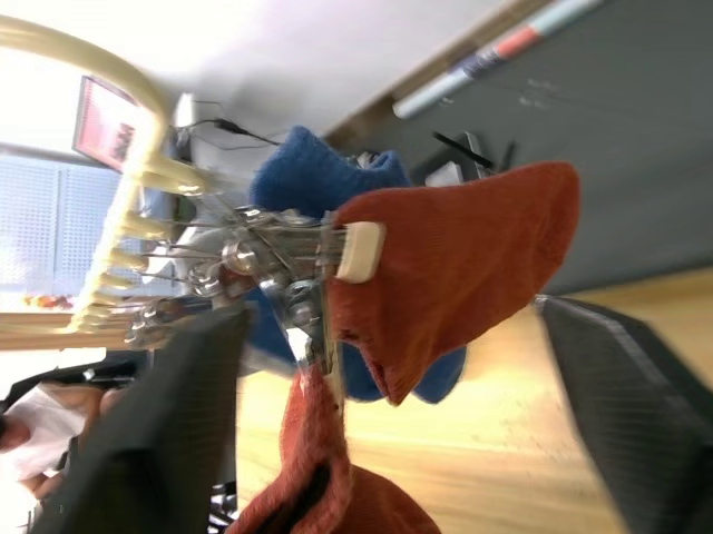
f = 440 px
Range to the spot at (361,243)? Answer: It's roughly 0.110 metres from the lens.
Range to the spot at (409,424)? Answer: It's roughly 0.419 metres from the lens.
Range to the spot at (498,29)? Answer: It's roughly 1.065 metres from the lens.
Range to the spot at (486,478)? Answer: It's roughly 0.352 metres from the lens.
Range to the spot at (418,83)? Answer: It's roughly 1.265 metres from the lens.
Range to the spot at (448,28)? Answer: It's roughly 1.053 metres from the lens.
